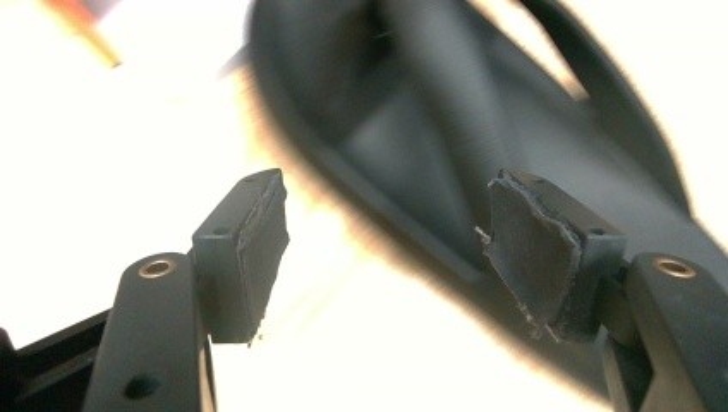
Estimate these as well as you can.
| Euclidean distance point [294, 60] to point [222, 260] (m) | 0.13 |
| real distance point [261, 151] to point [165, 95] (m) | 0.06 |
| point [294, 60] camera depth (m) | 0.18 |
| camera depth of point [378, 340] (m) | 0.17 |
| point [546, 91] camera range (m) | 0.19 |
